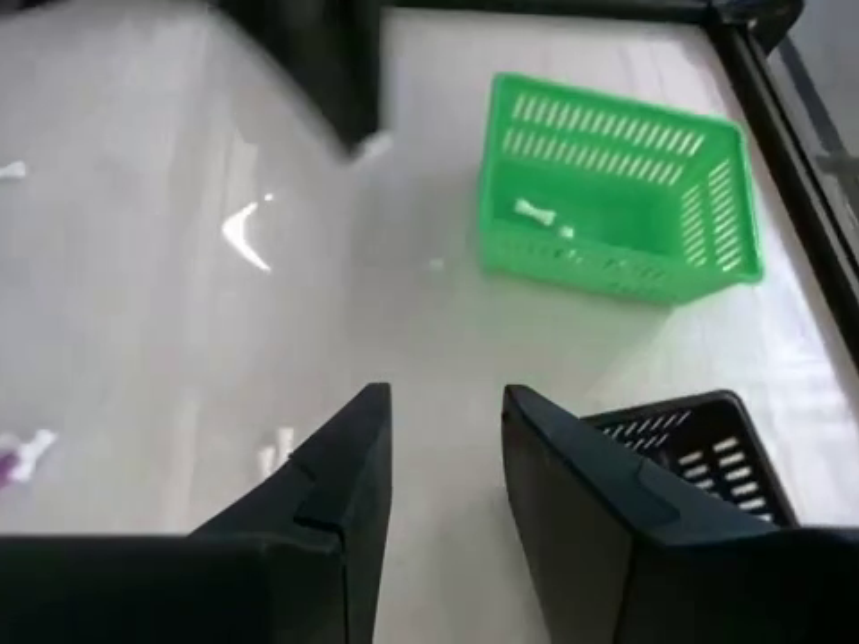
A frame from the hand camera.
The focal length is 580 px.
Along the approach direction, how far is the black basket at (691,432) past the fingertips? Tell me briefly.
About 14.5 cm along the axis.
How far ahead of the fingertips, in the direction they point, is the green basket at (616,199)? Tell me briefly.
Around 28.8 cm forward.
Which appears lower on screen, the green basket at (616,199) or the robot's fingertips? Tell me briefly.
In the image, the robot's fingertips appear lower than the green basket at (616,199).
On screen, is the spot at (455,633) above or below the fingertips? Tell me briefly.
The spot at (455,633) appears below the fingertips in the photo.
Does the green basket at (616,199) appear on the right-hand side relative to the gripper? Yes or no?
Yes
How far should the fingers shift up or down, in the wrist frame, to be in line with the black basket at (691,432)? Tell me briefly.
Go 9.3 cm down.
